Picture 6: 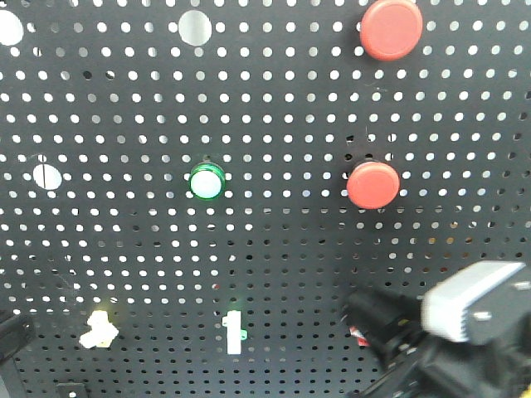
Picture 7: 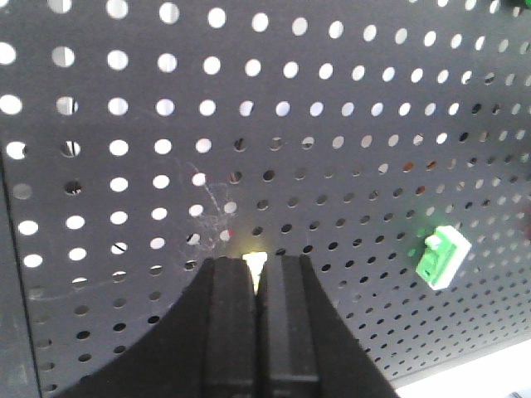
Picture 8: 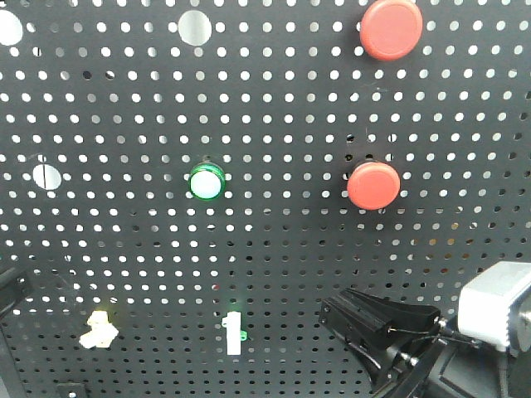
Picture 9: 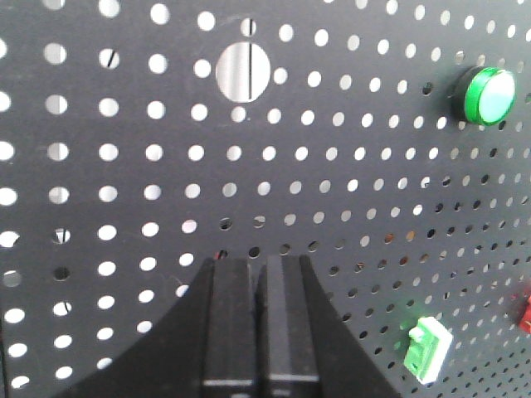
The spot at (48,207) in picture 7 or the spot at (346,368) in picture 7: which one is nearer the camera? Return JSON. {"answer": "spot at (346,368) in picture 7"}
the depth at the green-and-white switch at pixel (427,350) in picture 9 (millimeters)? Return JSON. {"answer_mm": 246}
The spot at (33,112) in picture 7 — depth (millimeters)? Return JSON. {"answer_mm": 136}
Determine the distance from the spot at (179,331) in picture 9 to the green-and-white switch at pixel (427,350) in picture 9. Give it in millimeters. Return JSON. {"answer_mm": 219}
